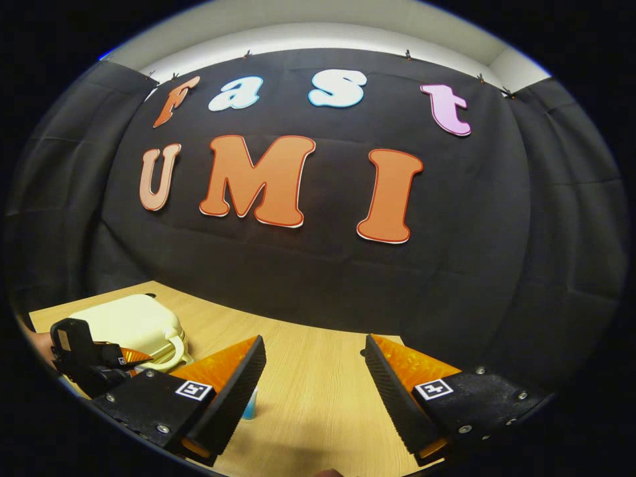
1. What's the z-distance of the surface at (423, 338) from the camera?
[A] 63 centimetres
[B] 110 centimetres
A
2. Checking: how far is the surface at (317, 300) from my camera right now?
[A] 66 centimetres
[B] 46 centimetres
A
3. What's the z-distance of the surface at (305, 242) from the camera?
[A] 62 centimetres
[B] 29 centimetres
A
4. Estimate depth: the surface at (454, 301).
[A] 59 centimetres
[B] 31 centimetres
A
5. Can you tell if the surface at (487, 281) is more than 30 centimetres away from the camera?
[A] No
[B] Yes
B
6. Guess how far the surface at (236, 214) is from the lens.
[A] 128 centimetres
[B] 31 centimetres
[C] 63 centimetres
C
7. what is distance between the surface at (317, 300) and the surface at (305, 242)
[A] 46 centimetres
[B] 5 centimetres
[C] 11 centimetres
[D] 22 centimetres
D
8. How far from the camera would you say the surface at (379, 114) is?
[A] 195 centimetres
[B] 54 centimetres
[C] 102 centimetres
B
